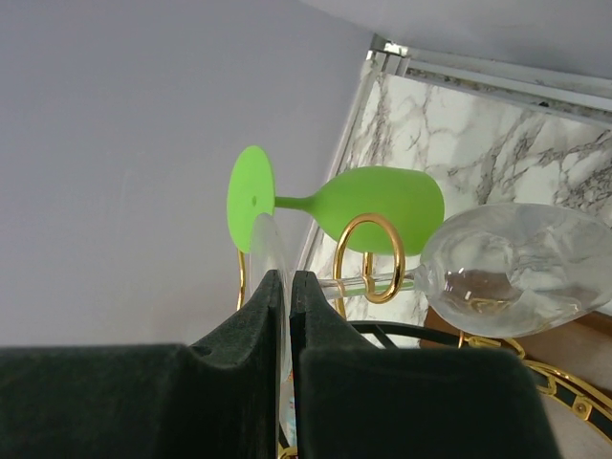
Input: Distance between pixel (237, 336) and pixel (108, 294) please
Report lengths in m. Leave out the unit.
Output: 0.509
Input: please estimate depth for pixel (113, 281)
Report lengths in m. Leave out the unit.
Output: 0.511
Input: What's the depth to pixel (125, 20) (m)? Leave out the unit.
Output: 0.384
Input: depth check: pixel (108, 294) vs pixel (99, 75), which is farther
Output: pixel (108, 294)
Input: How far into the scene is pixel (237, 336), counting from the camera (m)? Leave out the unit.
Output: 0.084
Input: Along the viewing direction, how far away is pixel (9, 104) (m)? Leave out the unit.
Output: 0.366
